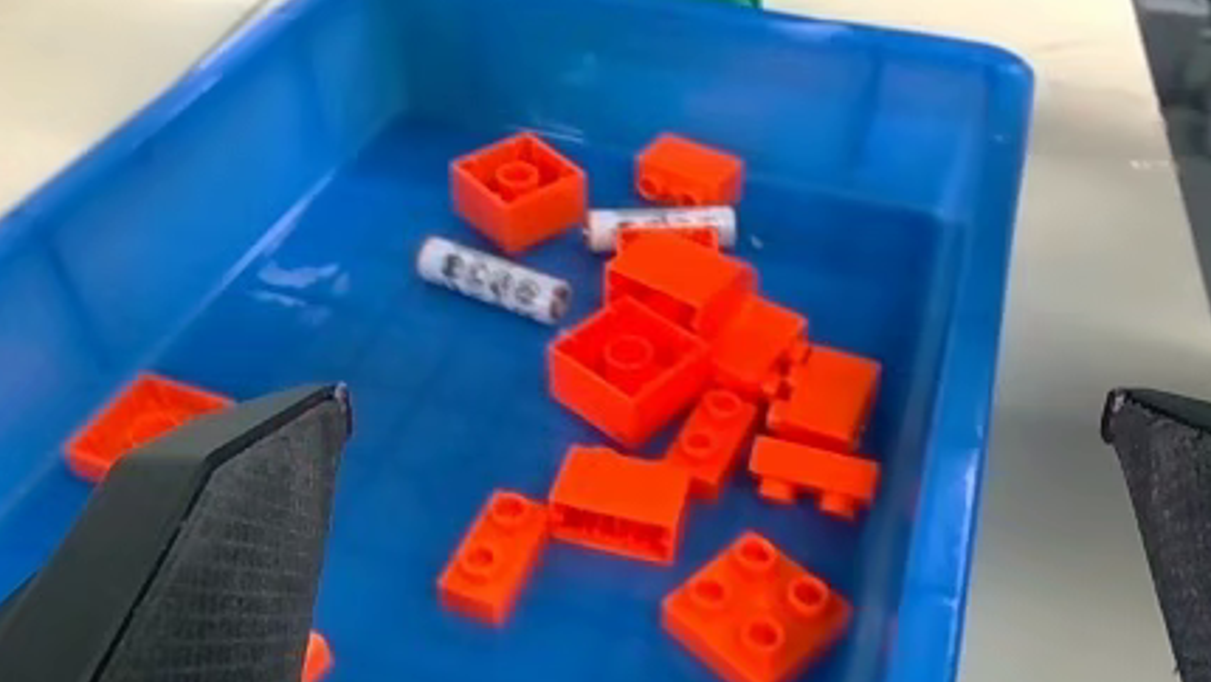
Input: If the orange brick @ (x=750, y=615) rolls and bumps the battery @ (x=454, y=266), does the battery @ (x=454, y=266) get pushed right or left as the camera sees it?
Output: Left.
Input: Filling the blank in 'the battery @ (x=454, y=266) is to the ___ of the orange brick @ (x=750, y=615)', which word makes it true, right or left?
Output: Left.
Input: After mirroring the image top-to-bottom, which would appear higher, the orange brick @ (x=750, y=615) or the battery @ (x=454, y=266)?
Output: The orange brick.
